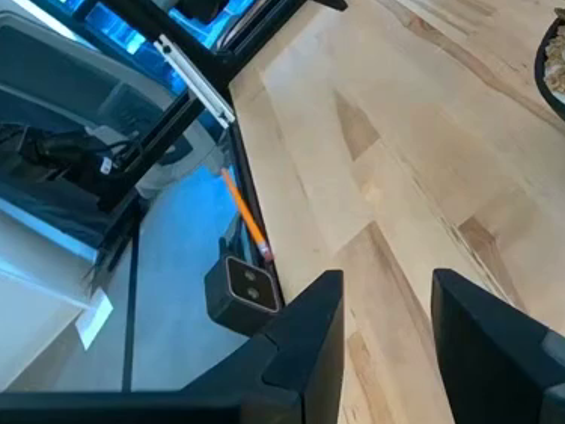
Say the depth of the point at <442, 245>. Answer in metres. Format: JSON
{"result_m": 0.29}

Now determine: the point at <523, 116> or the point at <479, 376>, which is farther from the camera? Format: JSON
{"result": "point at <523, 116>"}

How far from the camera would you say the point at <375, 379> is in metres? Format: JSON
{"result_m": 0.28}

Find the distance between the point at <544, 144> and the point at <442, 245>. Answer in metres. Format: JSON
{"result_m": 0.09}

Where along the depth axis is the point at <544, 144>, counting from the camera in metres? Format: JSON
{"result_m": 0.27}

